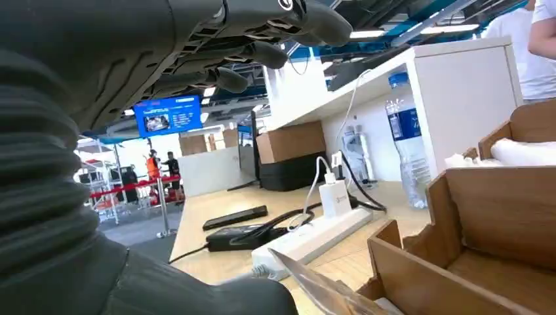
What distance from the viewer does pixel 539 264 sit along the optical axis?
146 millimetres

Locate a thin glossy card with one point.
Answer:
(315, 288)

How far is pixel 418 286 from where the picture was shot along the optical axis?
133 millimetres

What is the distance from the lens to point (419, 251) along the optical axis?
17.3cm

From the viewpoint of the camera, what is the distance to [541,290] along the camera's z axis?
0.442ft

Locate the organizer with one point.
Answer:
(498,224)

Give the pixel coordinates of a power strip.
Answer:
(309,240)
